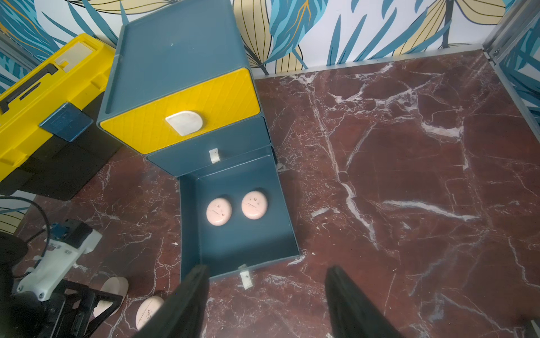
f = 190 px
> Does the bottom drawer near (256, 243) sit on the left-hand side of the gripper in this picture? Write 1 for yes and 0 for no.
1
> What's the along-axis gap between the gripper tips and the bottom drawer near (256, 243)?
Still 18.6 cm.
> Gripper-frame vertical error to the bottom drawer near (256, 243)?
Move the gripper 18.1 cm down.
